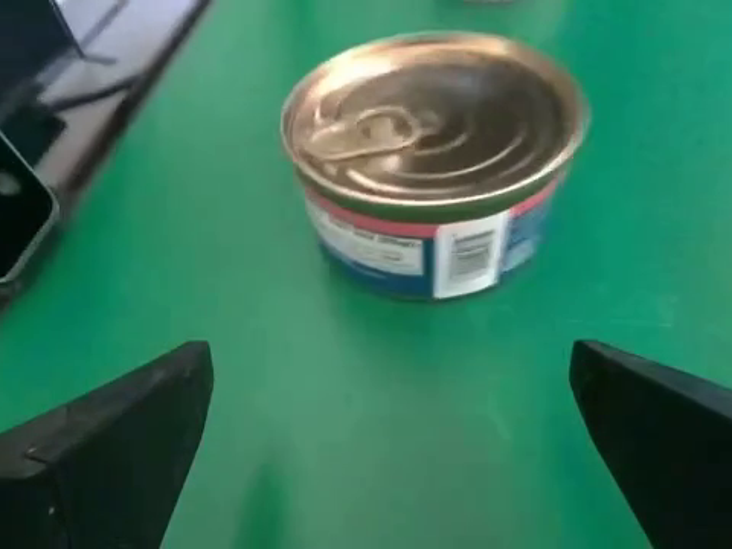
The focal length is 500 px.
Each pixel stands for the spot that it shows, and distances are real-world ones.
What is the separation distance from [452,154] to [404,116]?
22 millimetres

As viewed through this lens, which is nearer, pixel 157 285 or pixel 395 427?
pixel 395 427

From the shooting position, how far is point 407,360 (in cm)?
14.2

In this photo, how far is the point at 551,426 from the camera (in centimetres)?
12.6

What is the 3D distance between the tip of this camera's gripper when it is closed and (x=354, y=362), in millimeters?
36

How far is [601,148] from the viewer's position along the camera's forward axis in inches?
7.57

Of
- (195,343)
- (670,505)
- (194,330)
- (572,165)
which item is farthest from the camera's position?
(572,165)

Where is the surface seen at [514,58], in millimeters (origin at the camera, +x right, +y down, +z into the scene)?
(45, -65, 151)

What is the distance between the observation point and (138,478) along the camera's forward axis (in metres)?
0.075

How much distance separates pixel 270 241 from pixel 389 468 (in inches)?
3.59

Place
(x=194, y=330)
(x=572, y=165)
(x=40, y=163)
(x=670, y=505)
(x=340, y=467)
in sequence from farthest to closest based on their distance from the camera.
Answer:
(x=40, y=163) > (x=572, y=165) > (x=194, y=330) > (x=340, y=467) > (x=670, y=505)

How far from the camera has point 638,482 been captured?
0.287ft

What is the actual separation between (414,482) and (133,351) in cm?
9.5

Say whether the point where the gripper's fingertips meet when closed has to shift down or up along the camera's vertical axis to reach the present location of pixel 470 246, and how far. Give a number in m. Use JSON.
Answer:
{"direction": "up", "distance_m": 0.026}

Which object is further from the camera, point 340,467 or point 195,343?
point 340,467

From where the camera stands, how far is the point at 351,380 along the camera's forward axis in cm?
13.9

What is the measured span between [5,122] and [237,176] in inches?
3.70

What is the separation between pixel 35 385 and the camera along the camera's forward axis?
0.149 m

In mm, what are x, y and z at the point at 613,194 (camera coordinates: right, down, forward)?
(87, -28, 176)

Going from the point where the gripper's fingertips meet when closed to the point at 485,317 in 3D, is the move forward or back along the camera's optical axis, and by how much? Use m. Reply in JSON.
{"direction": "forward", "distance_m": 0.039}

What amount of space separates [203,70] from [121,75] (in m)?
0.050

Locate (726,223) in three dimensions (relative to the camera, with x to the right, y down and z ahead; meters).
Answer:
(0.117, -0.017, 0.163)

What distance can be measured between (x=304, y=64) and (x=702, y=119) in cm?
18.4

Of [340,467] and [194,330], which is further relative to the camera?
[194,330]

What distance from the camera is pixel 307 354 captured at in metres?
0.146

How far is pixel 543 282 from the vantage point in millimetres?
155

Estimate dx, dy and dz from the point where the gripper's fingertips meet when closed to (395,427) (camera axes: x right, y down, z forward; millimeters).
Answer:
(1, 21, 20)
